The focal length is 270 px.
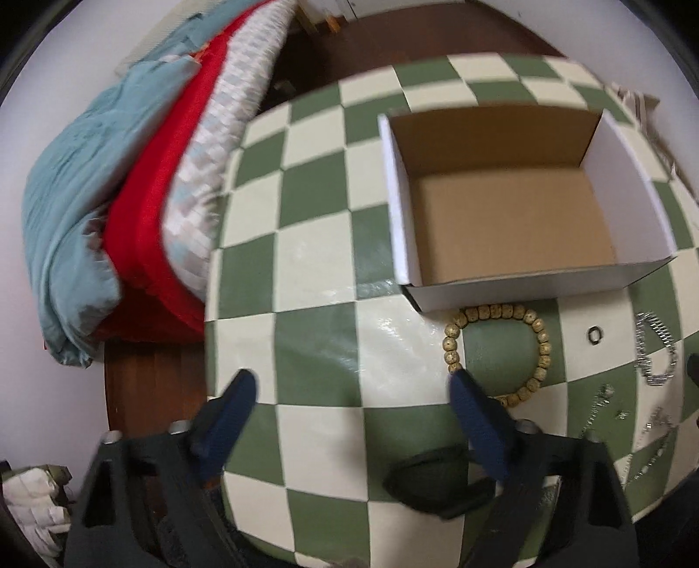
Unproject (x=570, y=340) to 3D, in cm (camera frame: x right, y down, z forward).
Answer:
(15.3, 3.1, 13.9)

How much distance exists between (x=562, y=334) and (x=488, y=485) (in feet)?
0.38

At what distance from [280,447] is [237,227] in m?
0.23

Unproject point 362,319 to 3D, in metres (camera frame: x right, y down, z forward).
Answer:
(0.008, 0.017, 0.198)

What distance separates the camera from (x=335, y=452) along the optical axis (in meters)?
0.18

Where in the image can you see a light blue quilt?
(83, 184)

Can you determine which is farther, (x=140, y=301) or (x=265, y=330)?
(x=140, y=301)

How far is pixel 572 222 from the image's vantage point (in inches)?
5.95

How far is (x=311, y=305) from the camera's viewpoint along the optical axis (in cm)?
21.5

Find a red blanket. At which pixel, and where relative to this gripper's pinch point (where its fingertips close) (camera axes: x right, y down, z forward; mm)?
(148, 218), offset (-286, -145, 155)

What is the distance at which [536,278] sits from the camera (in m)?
0.11

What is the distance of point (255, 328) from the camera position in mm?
230

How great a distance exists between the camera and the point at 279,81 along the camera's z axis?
1.05 m

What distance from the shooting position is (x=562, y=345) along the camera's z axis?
0.463ft

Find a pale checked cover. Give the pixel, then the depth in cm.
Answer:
(214,166), 34.3 cm

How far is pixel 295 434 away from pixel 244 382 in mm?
127

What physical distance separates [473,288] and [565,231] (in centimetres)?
11.6

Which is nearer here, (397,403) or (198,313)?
(397,403)

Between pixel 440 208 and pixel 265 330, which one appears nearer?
pixel 440 208

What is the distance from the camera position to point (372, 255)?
0.21 metres
